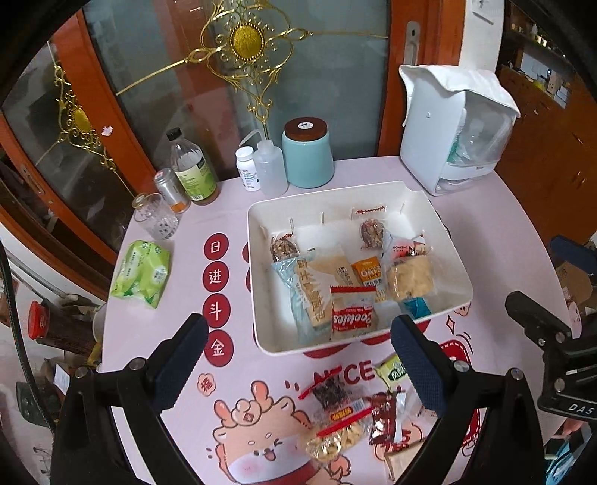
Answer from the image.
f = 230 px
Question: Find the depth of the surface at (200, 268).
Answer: around 426 mm

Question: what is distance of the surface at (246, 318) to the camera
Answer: around 369 mm

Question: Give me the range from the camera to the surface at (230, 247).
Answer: around 444 mm

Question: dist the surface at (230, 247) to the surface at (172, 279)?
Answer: around 141 mm

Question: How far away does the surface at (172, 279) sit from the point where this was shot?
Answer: around 419 mm

